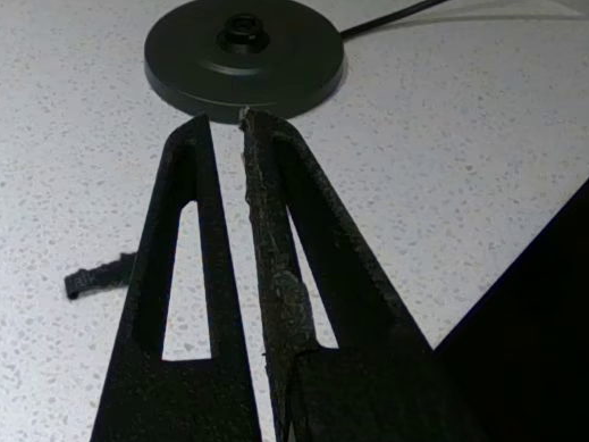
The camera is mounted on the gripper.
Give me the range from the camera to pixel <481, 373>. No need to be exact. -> Looks like 368 mm.
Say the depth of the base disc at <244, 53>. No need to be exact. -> That's 500 mm.
